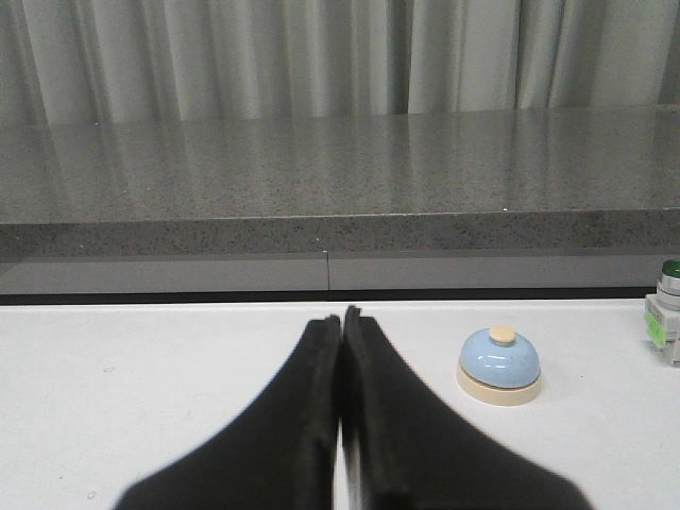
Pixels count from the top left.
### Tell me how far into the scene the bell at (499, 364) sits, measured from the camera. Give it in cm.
38.8 cm

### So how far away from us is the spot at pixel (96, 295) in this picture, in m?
0.584 m

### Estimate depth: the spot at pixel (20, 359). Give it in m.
0.481 m

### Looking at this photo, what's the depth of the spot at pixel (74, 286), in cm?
57.9 cm

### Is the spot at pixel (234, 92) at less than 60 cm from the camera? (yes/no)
No

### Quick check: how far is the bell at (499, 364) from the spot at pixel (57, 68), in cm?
108.4 cm

